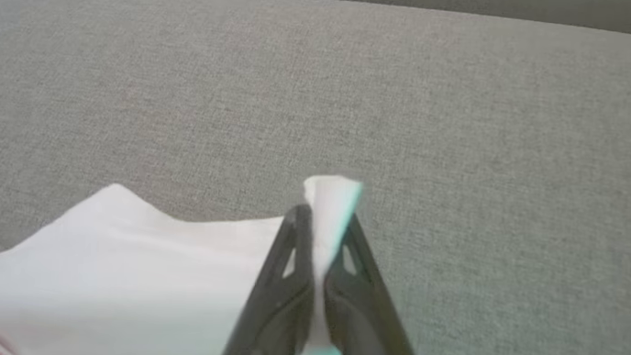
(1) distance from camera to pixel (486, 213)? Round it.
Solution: The depth is 19 cm.
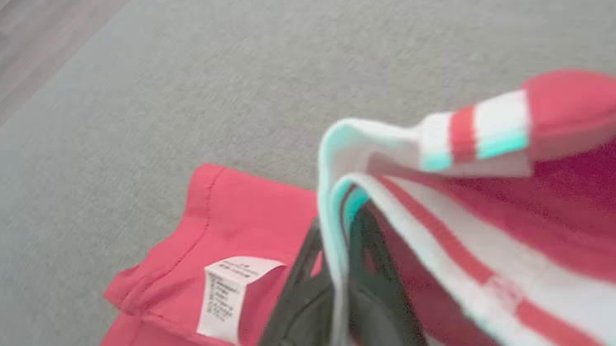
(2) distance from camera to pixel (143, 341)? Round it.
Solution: The depth is 23 cm.
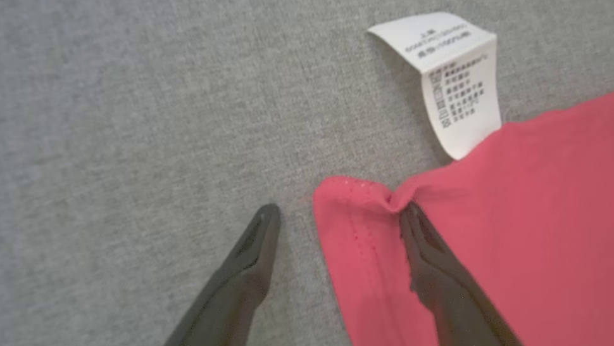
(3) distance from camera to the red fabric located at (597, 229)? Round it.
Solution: The depth is 11 cm.
